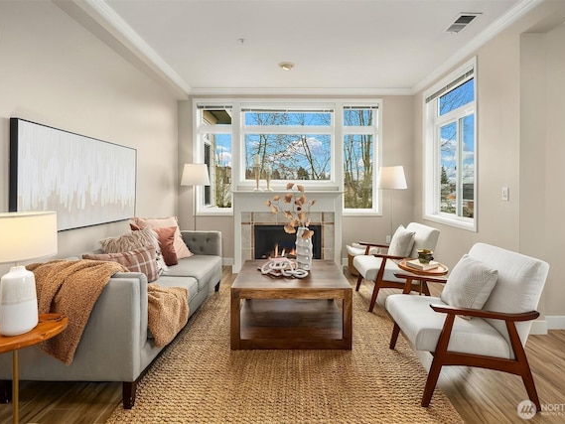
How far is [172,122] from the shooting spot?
203 inches

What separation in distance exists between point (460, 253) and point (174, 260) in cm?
318

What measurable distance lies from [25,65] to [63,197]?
938mm

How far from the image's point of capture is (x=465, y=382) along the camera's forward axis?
2.17 metres

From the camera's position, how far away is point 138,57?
3.61 meters

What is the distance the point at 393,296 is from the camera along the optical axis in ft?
8.25

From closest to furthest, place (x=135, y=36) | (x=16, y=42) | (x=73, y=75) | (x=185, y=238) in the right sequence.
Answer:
(x=16, y=42)
(x=73, y=75)
(x=135, y=36)
(x=185, y=238)

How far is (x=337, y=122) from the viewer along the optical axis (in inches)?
211

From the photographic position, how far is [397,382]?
7.11 ft

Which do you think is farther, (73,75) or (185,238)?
(185,238)

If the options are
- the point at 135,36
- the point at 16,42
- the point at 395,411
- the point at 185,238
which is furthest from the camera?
the point at 185,238

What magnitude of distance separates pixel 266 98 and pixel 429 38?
8.38ft

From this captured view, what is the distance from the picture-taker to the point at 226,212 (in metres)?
5.46

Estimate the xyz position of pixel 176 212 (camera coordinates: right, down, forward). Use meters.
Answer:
(-1.67, 0.00, 5.41)

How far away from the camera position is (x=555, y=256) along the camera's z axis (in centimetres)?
296

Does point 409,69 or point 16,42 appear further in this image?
point 409,69

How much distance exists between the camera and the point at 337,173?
543cm

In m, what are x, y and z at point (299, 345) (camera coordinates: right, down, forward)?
(0.13, 1.02, 2.61)

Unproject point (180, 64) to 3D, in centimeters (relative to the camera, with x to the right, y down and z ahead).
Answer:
(-126, -183, 424)

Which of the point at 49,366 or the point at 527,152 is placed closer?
the point at 49,366

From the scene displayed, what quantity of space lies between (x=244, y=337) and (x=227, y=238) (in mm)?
2912

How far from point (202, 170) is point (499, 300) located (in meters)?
3.93

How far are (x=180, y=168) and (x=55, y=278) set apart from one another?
12.0 feet
